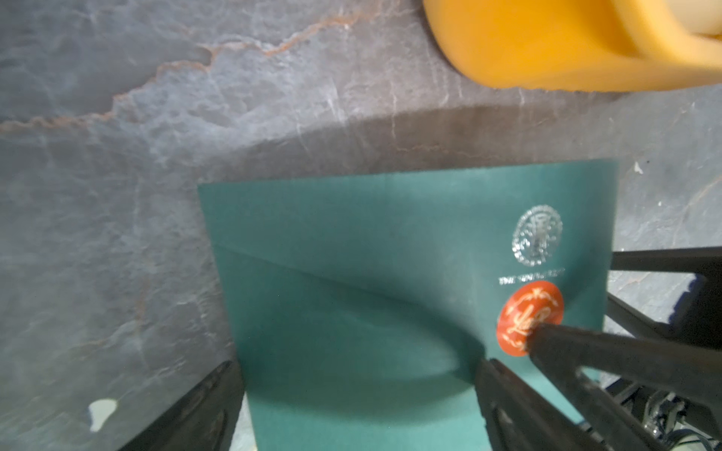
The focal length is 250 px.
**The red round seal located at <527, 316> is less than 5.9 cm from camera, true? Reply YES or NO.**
NO

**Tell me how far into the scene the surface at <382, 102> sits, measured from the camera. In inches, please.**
It's roughly 4.0 in from the lens.

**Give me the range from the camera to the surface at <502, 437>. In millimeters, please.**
I'd say 82 mm.

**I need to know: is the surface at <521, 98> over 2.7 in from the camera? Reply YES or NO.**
YES

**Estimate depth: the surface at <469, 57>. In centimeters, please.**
Approximately 9.6 cm.

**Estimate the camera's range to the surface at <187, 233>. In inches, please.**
Estimated at 3.2 in.

